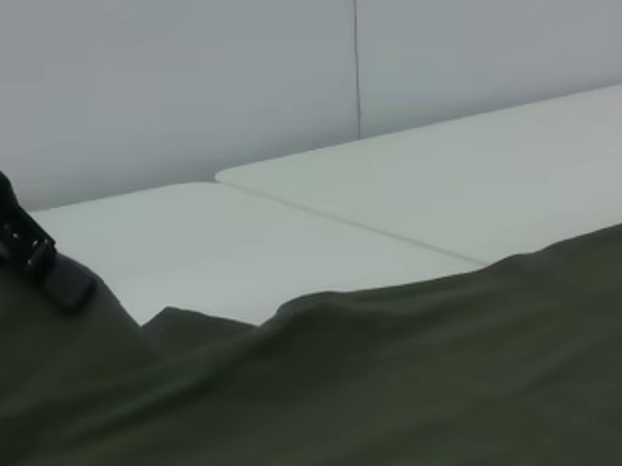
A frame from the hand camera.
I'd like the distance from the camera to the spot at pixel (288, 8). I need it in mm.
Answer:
980 millimeters
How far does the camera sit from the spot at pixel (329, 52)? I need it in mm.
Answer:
1021 millimeters
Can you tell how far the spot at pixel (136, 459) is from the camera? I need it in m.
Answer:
0.448 meters
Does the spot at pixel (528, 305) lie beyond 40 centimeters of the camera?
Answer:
yes
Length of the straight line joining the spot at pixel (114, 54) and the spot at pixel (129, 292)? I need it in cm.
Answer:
29.1 centimeters
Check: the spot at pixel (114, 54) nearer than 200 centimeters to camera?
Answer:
yes
